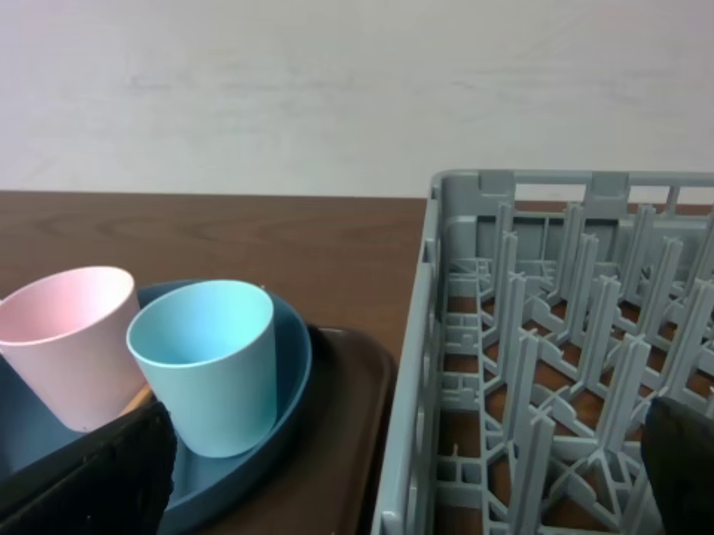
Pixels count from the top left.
[INFO] range delta the surface at [61, 149] minus the surface at [188, 354]: 0.373 meters
[INFO] distant one of the surface at [638, 323], the surface at [429, 101]: The surface at [429, 101]
[INFO] range to the surface at [201, 413]: 0.259 meters
[INFO] the surface at [625, 208]-the surface at [689, 470] closer to camera: The surface at [689, 470]
[INFO] point-to-point distance the surface at [689, 470]–the surface at [638, 323]: 0.288 meters
